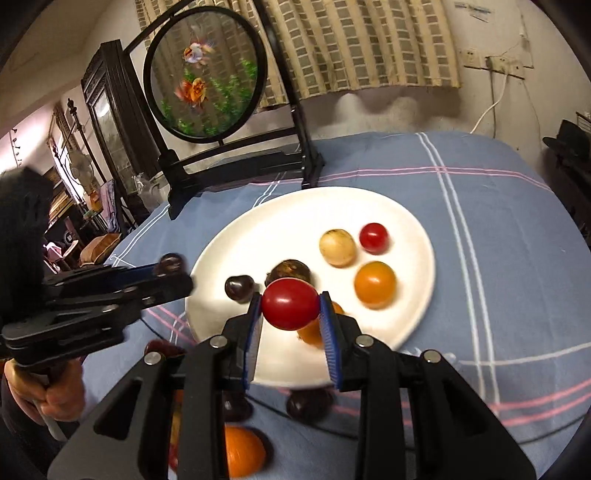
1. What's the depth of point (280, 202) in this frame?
31.6cm
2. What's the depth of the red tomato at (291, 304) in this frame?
10.7cm
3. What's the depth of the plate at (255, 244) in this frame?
29.4cm
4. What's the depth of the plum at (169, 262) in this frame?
15.1cm
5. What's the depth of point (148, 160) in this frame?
127.2cm
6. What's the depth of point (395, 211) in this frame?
23.3cm
